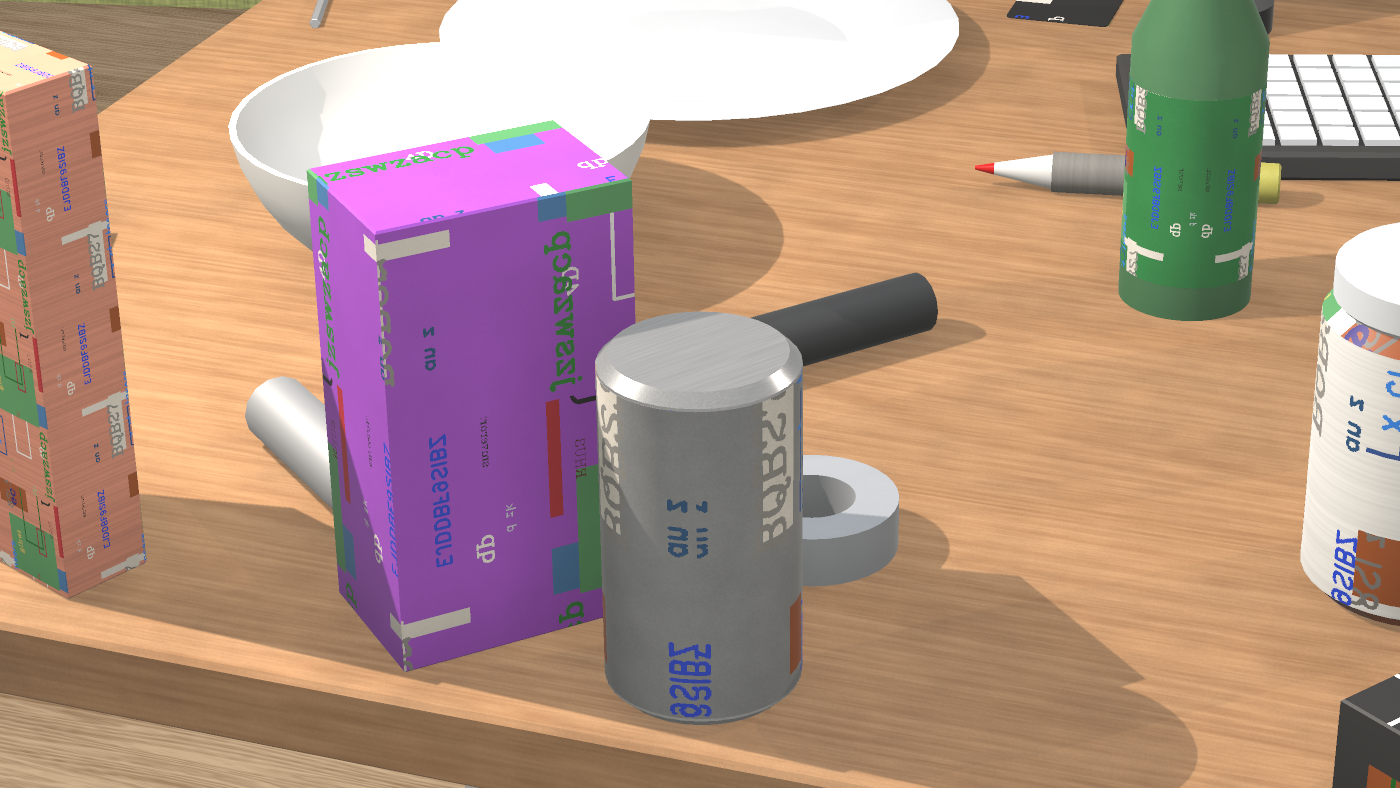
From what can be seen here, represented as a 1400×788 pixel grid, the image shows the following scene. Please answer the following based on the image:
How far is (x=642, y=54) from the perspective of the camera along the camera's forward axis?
1.536 m

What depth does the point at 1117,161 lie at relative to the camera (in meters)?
1.367

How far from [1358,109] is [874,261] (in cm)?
26.7

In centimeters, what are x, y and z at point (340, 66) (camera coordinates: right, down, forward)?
(-16.2, -14.8, 136.5)

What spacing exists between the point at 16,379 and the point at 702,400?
25.7cm

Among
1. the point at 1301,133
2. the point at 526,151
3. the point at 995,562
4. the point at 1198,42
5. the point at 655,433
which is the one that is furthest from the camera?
the point at 1301,133

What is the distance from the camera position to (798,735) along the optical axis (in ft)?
3.227

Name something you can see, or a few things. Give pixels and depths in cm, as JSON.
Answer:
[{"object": "can", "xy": [701, 515], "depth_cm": 95.0}, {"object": "box", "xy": [468, 382], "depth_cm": 98.6}]

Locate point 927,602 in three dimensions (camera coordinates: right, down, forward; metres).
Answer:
(0.079, 0.073, 1.058)

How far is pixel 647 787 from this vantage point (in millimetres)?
985

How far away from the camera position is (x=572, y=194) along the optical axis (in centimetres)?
97.5

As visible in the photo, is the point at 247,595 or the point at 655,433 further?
the point at 247,595

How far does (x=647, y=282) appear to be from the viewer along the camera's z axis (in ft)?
4.261

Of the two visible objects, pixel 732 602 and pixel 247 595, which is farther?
pixel 247 595

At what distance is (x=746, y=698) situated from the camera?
3.229ft

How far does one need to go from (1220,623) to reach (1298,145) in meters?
0.409

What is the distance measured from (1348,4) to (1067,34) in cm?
15.8

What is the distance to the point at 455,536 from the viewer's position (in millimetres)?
1008
